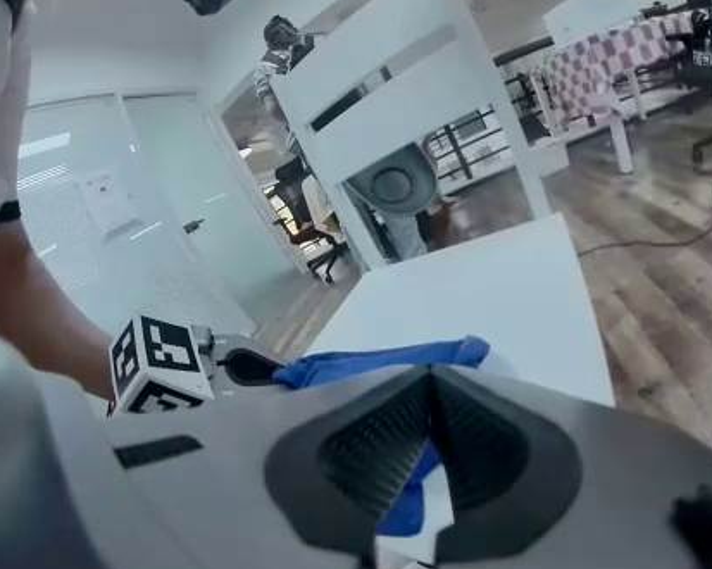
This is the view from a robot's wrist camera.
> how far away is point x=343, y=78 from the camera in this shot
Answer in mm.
343mm
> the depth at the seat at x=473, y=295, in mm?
290mm
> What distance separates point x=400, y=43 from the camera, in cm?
26.8cm
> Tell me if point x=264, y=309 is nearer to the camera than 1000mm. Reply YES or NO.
NO
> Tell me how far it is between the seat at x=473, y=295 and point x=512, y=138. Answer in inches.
8.8in
